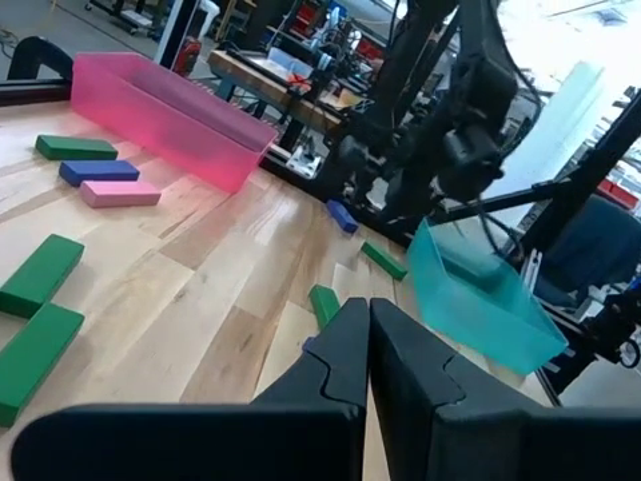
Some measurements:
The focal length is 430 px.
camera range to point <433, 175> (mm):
558
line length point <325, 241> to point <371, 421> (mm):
310
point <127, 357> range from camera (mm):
287
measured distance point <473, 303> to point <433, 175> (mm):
170
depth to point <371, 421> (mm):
348
